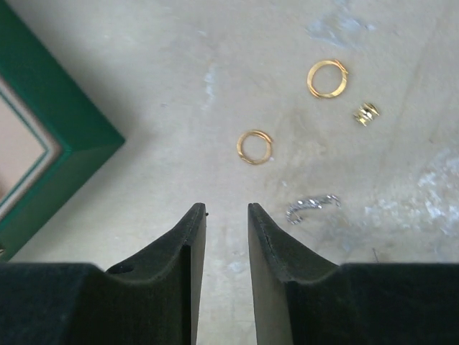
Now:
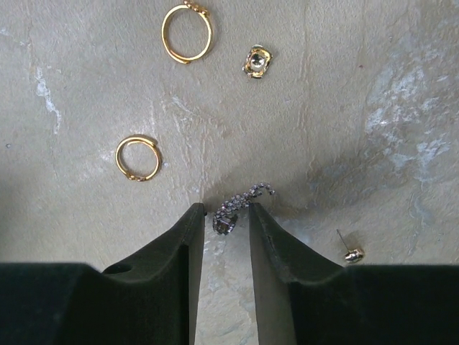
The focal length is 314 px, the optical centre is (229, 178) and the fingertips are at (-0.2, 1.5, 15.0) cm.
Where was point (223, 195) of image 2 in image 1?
[302, 194]
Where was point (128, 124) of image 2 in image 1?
[258, 121]
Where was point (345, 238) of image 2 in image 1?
[379, 256]
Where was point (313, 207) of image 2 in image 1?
[362, 225]
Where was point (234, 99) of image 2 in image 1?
[338, 131]
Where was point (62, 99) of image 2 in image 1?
[220, 89]
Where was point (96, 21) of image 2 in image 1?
[269, 49]
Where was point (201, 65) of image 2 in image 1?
[326, 102]
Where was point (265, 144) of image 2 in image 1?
[347, 169]
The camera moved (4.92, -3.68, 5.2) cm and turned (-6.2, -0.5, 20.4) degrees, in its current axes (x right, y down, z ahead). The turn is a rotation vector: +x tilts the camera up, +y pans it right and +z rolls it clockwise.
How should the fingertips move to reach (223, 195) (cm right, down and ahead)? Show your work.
In image 1: (302, 194)
Lens distortion: small
Corrected for the turn = (302, 194) rotated by (6.2, 0.5, -20.4) degrees = (300, 134)
Parallax in x = 300 - 223 = 77 px
Pixels from centre = 300 - 229 = 71 px
Depth = (focal length * move right - pixels from centre * move ahead) / parallax = (314 * 4.92 - 71 * 5.2) / 77 = (1544.88 - 369.2) / 77 = 1175.68 / 77 = 15.3 cm
Right of the camera = (x - centre x) * depth / focal length = (223 - 229) * 15.3 / 314 = -0.3 cm
Down from the camera = (y - centre y) * depth / focal length = (195 - 178) * 15.3 / 314 = 0.8 cm
Offset = (right, down, depth) - fingertips = (-0.3, 0.8, 15.3) - (-0.2, 1.5, 15.0) = (-0.1, -0.7, 0.3) cm
If I closed now, would that point be between the fingertips? maybe
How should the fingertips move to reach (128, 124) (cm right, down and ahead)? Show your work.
In image 1: (258, 121)
Lens distortion: small
Corrected for the turn = (258, 121) rotated by (6.2, 0.5, -20.4) degrees = (233, 78)
Parallax in x = 233 - 128 = 105 px
Pixels from centre = 233 - 229 = 4 px
Depth = (focal length * move right - pixels from centre * move ahead) / parallax = (314 * 4.92 - 4 * 5.2) / 105 = (1544.88 - 20.8) / 105 = 1524.08 / 105 = 14.5 cm
Right of the camera = (x - centre x) * depth / focal length = (128 - 229) * 14.5 / 314 = -4.7 cm
Down from the camera = (y - centre y) * depth / focal length = (124 - 178) * 14.5 / 314 = -2.5 cm
Offset = (right, down, depth) - fingertips = (-4.7, -2.5, 14.5) - (-0.2, 1.5, 15.0) = (-4.5, -4.0, -0.5) cm
If I closed now, would that point be between the fingertips? no
